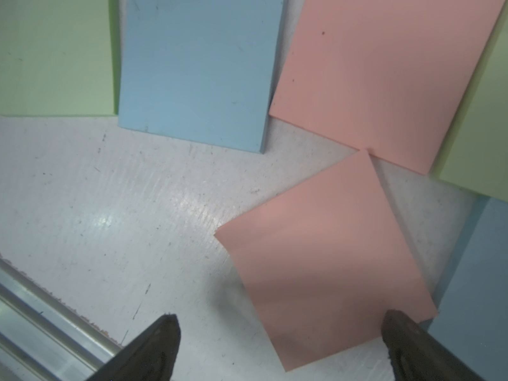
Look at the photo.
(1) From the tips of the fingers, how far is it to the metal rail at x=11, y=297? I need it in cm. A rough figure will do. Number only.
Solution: 17
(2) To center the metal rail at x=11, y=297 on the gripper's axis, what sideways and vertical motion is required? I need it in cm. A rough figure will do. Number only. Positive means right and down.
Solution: [-17, 3]
